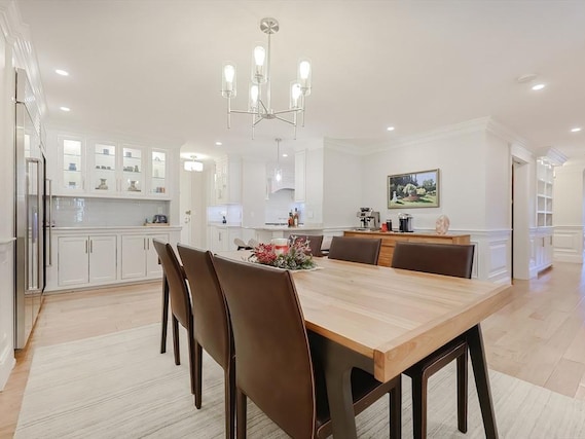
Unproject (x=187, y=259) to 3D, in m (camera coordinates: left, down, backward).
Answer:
(0.53, 0.20, -1.50)

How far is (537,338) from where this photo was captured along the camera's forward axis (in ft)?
8.50

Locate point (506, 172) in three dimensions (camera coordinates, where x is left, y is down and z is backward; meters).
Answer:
(-3.35, -0.74, -4.58)

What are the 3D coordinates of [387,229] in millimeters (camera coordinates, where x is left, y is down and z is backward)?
(-1578, 173, -4906)

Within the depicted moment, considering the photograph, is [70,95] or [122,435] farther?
[70,95]

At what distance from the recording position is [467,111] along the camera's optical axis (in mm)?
3748

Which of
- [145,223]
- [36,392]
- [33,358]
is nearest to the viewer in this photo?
[36,392]

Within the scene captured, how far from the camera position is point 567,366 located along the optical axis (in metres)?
2.12

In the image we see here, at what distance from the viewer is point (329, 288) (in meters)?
1.45

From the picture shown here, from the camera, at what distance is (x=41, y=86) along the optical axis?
3.13 metres

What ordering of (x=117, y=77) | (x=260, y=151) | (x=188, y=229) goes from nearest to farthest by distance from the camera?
(x=117, y=77), (x=260, y=151), (x=188, y=229)

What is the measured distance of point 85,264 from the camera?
4272 millimetres

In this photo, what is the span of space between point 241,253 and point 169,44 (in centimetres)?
180

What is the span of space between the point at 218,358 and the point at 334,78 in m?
2.63

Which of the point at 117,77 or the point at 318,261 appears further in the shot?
the point at 117,77

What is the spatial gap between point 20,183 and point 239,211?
455cm

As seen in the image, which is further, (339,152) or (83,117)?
(339,152)

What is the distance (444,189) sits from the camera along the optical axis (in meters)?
4.53

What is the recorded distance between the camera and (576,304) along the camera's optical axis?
358 cm

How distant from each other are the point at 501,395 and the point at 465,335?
73 centimetres

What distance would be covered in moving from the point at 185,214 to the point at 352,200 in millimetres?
4512

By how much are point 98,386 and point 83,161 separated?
370 centimetres

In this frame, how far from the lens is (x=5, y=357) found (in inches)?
76.9
